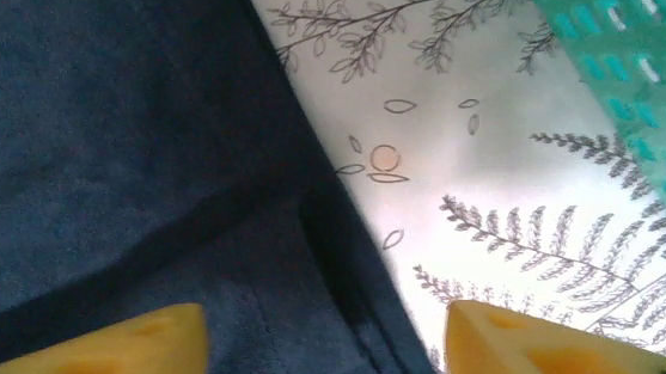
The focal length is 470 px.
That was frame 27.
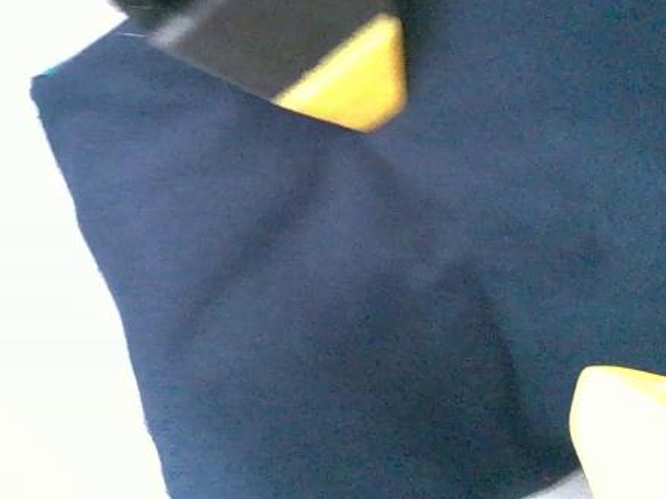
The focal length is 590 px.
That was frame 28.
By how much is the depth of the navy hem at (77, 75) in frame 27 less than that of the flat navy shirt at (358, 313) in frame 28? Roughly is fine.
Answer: 5 centimeters
